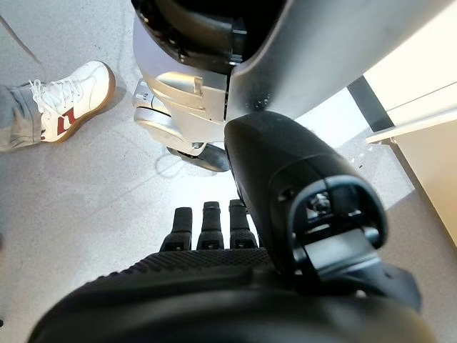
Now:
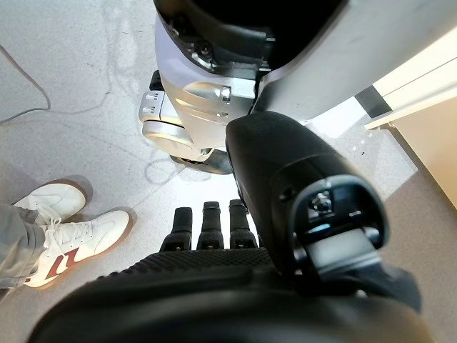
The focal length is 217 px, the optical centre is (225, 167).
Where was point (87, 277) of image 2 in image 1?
[70, 257]
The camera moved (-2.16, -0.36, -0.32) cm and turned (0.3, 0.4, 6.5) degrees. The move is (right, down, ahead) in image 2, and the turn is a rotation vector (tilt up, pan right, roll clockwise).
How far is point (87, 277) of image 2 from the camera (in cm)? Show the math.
In image 1: (70, 257)
Lens distortion: small
Corrected for the turn = (70, 257) rotated by (-0.3, -0.4, -6.5) degrees = (79, 276)
Parallax in x = 79 - 87 = -8 px, too small to triangulate
Depth by eye ~ 64.4 cm
